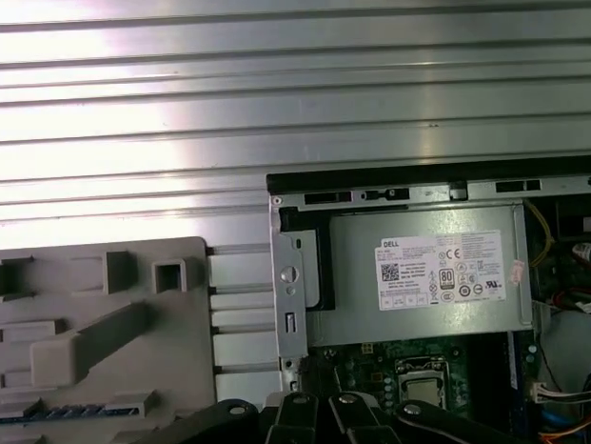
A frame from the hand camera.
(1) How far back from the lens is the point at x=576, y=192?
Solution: 222 millimeters
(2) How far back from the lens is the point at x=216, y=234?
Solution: 379 millimeters
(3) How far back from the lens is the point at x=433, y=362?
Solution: 363 millimeters
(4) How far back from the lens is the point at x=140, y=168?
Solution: 379 millimeters
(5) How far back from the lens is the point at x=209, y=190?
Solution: 380 millimeters
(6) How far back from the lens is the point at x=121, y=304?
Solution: 367 millimeters
